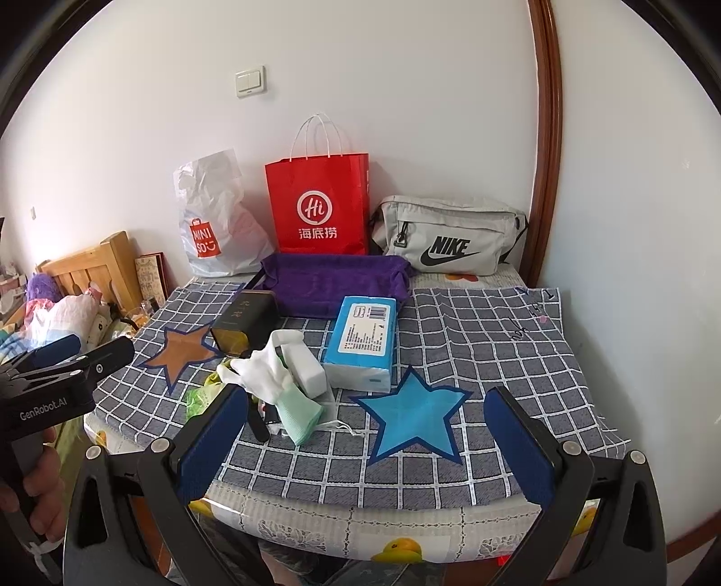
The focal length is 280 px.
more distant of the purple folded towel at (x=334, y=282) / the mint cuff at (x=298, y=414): The purple folded towel
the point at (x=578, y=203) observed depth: 0.497 metres
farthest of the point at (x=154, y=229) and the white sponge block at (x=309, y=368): The point at (x=154, y=229)
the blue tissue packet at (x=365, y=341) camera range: 0.389 metres
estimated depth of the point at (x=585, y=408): 0.302 metres
